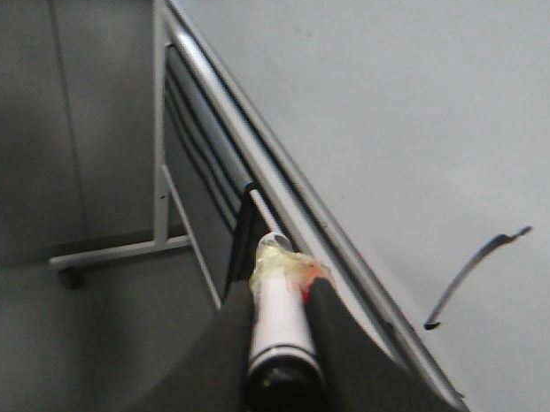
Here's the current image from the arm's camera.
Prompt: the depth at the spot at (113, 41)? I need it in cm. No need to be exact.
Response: 81

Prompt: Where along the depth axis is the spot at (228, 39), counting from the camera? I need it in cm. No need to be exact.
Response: 53

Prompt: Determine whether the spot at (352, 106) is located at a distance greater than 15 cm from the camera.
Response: yes

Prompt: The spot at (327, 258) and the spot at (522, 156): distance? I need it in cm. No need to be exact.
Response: 22

